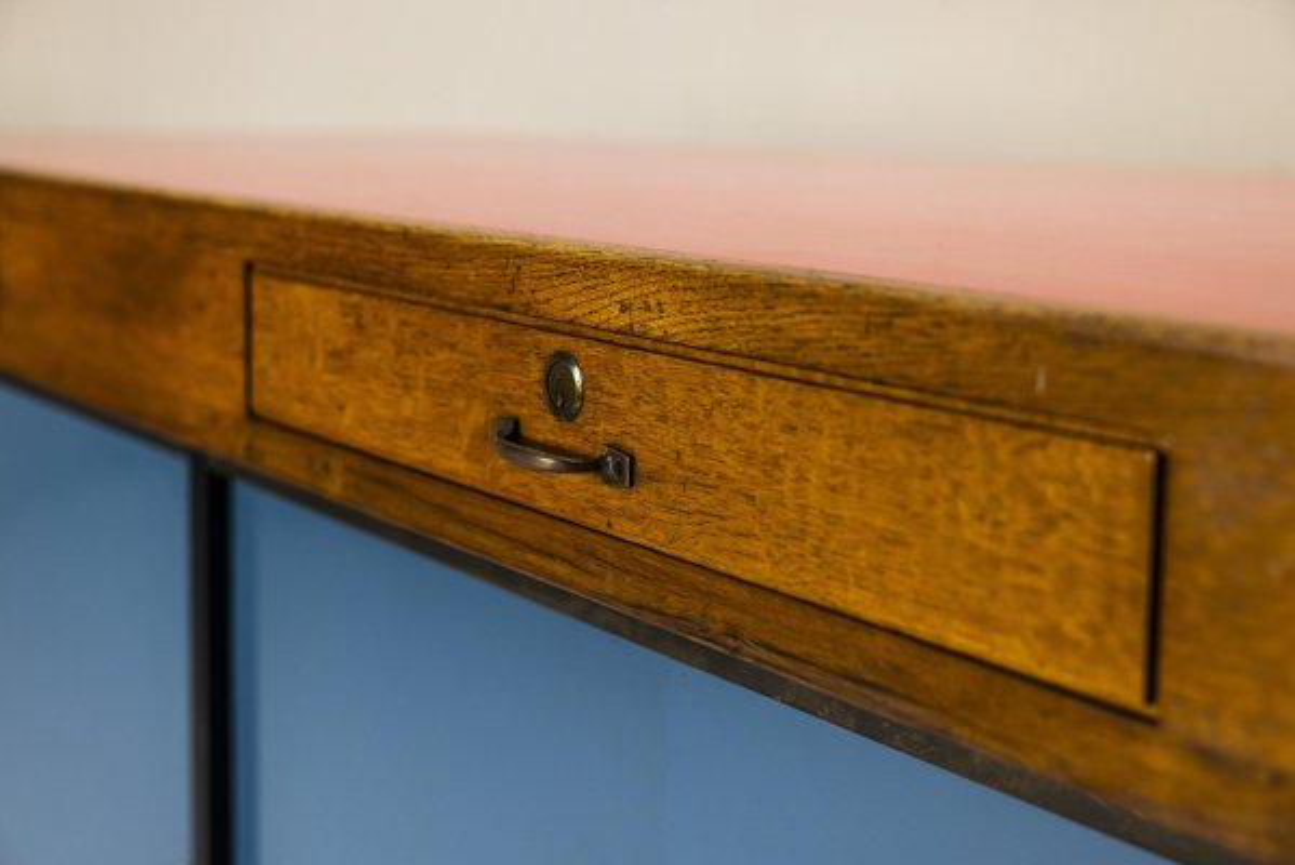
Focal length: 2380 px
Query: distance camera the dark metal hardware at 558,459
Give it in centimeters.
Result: From the viewpoint of this photo, the dark metal hardware at 558,459 is 119.5 centimeters away.
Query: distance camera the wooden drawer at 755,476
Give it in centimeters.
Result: From the viewpoint of this photo, the wooden drawer at 755,476 is 111.1 centimeters away.
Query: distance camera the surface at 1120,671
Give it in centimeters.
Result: From the viewpoint of this photo, the surface at 1120,671 is 97.6 centimeters away.
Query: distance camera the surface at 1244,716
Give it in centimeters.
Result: From the viewpoint of this photo, the surface at 1244,716 is 93.8 centimeters away.
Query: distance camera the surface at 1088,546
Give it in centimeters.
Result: From the viewpoint of this photo, the surface at 1088,546 is 98.0 centimeters away.
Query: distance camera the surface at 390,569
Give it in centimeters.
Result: From the viewpoint of this photo, the surface at 390,569 is 154.8 centimeters away.
